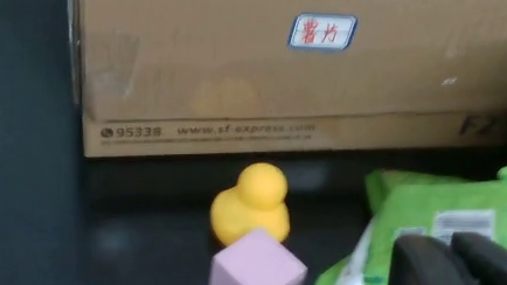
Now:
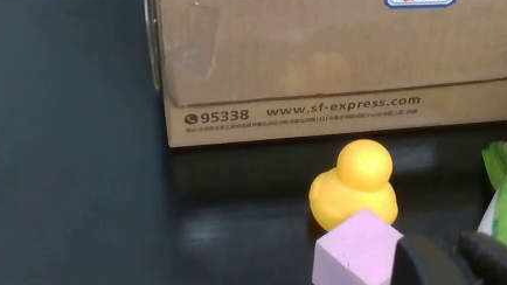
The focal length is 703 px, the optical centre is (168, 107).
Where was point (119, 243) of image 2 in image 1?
[33, 249]
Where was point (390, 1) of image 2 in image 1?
[293, 42]
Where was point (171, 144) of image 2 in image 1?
[86, 154]
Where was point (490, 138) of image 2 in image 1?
[373, 164]
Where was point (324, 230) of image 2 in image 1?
[222, 245]
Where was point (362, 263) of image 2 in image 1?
[254, 278]
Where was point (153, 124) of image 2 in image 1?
[71, 133]
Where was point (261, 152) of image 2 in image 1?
[170, 166]
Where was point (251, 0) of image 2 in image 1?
[170, 33]
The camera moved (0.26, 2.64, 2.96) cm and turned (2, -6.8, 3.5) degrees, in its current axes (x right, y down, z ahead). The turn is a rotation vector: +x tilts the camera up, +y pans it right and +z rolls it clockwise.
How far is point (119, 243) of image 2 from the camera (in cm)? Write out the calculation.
Match in image 1: (33, 249)
Lens distortion: small
Without the rotation = (33, 249) rotated by (-2, 6.8, -3.5) degrees = (127, 278)
Disparity in y = 278 − 243 = 35 px
Pixels from centre = 278 − 107 = 171 px
Depth = (focal length × move down − pixels from centre × move ahead) / disparity = (703 × 2.64 − 171 × 2.96) / 35 = (1855.92 − 506.16) / 35 = 1349.76 / 35 = 38.6 cm
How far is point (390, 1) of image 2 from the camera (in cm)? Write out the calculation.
Match in image 1: (293, 42)
Lens distortion: small
Without the rotation = (293, 42) rotated by (-2, 6.8, -3.5) degrees = (377, 55)
Disparity in y = 55 − 1 = 54 px
Pixels from centre = 55 − 107 = -52 px
Depth = (focal length × move down − pixels from centre × move ahead) / disparity = (703 × 2.64 − (-52) × 2.96) / 54 = (1855.92 − (-153.92)) / 54 = 2009.84 / 54 = 37.2 cm
